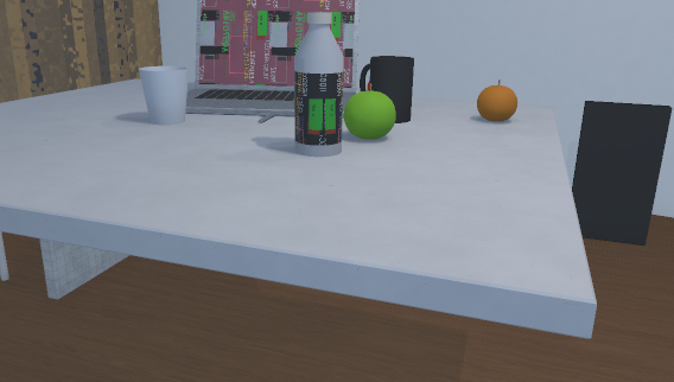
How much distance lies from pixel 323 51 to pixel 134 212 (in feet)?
0.990

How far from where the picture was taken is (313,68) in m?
0.677

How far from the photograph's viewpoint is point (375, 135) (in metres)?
0.787

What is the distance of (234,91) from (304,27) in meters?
0.201

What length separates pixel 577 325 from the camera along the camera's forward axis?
1.264 feet

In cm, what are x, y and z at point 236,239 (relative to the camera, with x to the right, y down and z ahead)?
(-8.3, 3.9, 46.1)

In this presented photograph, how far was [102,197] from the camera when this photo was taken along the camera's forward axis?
55.0 cm

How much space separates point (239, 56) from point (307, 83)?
543 mm

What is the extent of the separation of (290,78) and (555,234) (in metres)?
0.794

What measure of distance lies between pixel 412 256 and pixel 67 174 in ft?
1.342

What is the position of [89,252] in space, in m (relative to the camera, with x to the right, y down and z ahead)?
(-0.956, 0.234, 2.151)

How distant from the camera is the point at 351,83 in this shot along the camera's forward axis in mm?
1167

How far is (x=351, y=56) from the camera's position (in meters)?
1.164

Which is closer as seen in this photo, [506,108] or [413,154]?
[413,154]

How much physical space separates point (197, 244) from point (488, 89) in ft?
2.062

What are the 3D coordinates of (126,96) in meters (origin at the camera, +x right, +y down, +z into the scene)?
(-0.432, -0.194, 1.135)

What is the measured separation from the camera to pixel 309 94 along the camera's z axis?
0.689m

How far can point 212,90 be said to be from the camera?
3.765 feet

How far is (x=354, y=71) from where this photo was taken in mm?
1166

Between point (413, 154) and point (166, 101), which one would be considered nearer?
point (413, 154)
